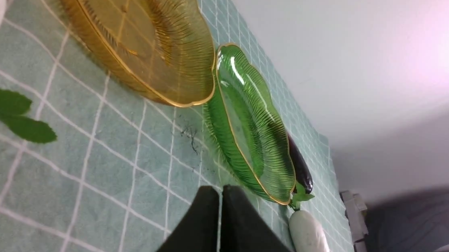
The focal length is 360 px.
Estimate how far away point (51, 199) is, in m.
0.226
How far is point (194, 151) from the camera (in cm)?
40.6
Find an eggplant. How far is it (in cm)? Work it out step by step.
Location: (303, 175)
Edges: (290, 135), (308, 193)
Apparent size = sqrt((308 - 290)**2 + (193 - 135)**2) = 61 px
True size ~ 11.7 cm
Depth = focal length * true size / apparent size = 360 * 11.7 / 61 = 69.0 cm
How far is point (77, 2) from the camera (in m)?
0.260
